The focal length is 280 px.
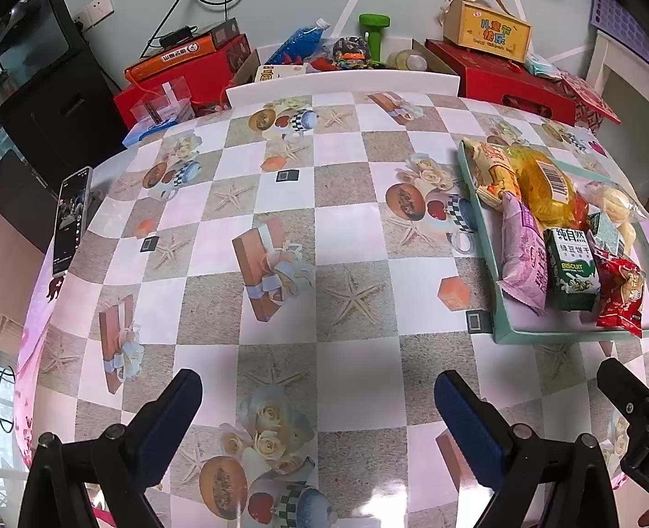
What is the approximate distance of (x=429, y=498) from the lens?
0.440 feet

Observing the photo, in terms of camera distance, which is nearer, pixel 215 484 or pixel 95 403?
pixel 215 484

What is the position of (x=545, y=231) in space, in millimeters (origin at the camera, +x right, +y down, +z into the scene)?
(201, -35, 196)

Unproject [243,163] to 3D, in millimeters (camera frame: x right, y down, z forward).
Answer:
(-100, -128, 328)

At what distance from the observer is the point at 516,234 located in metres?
0.19

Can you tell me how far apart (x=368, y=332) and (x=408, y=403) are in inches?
2.44

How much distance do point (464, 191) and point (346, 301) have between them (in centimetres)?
18.6

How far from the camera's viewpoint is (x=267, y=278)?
23.8 cm

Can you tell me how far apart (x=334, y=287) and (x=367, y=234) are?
6.0 centimetres

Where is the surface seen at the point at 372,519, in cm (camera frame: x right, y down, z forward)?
(3.6, 17.3, 13.0)

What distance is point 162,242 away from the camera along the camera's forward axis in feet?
0.90

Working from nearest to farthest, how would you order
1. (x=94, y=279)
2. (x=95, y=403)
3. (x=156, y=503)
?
1. (x=156, y=503)
2. (x=95, y=403)
3. (x=94, y=279)

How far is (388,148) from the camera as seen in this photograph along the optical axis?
1.048ft

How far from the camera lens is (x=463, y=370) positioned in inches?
7.16

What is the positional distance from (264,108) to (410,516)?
1.668 feet

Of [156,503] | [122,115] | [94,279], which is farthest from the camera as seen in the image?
[122,115]

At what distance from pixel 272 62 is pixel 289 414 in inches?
28.47

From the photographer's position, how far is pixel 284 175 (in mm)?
306

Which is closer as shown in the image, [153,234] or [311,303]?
[311,303]

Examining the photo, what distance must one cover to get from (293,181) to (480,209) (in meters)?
0.20

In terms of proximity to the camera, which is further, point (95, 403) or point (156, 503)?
point (95, 403)

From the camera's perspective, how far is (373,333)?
20.5 cm

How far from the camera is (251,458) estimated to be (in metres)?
0.16
